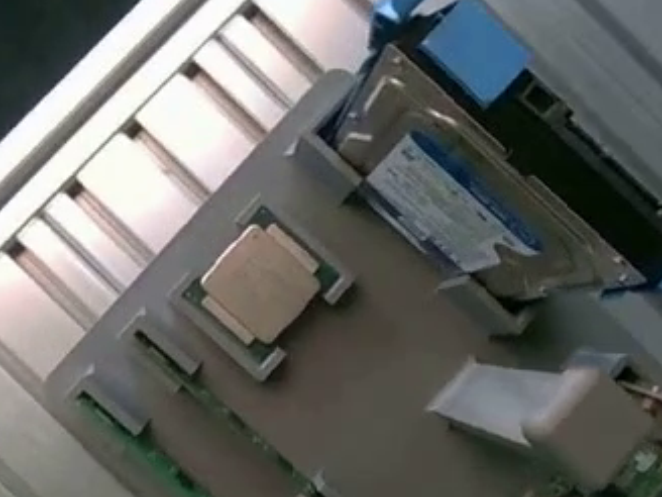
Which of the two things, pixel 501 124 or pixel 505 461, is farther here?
pixel 505 461

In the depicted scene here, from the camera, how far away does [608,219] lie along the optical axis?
0.238 meters

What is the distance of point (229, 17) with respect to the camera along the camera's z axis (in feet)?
1.283

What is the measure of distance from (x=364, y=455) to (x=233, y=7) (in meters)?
0.222

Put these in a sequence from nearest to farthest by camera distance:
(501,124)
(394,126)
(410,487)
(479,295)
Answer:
(501,124), (394,126), (479,295), (410,487)

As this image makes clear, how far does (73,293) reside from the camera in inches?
14.47

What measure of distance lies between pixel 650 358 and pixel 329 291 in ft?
0.526

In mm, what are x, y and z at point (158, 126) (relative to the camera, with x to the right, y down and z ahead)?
(-83, -58, 381)

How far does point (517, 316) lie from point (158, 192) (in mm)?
173

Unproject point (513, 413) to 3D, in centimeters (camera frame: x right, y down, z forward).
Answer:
(6.5, 5.9, 28.8)

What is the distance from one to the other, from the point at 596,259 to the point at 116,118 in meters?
0.233

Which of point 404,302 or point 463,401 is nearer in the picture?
point 463,401

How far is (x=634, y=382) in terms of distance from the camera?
352 mm

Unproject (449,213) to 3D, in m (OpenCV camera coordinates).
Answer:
(0.043, -0.013, 0.306)

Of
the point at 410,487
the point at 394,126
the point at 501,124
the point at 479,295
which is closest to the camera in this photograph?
the point at 501,124

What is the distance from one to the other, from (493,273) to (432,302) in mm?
60

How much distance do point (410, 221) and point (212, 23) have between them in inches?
5.42

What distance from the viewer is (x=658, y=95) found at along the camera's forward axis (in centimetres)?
41.6

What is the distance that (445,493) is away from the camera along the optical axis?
1.215 ft

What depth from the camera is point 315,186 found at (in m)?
0.379

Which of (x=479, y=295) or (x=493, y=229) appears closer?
(x=493, y=229)

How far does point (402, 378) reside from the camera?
1.230 ft

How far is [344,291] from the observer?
14.77 inches
